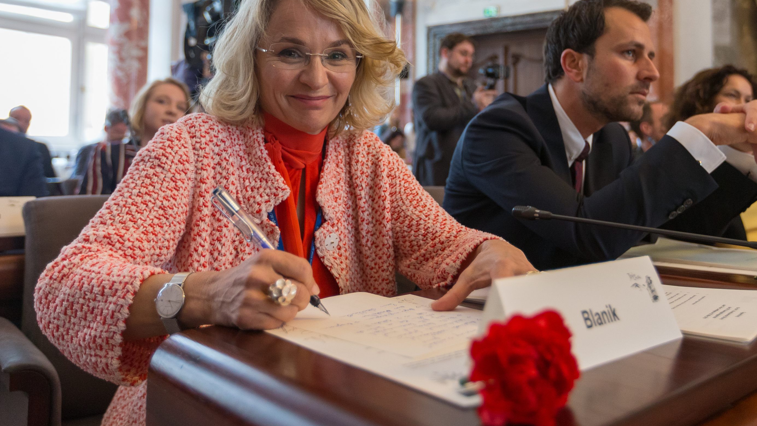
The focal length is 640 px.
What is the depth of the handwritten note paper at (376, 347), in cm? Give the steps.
Opposite edges: (274, 328), (478, 405)
True span ≈ 24.6 cm
Span in the image = √((478 − 274)² + (405 − 328)²) = 218 px
Distance from the camera = focal length × true span ÷ span in the image = 640 × 24.6 ÷ 218 = 72.2 cm
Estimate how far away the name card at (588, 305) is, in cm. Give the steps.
Opposite edges: (479, 330), (668, 300)
True span ≈ 19.8 cm
Span in the image = √((668 − 479)² + (330 − 300)²) = 191 px
Distance from the camera = focal length × true span ÷ span in the image = 640 × 19.8 ÷ 191 = 66.3 cm
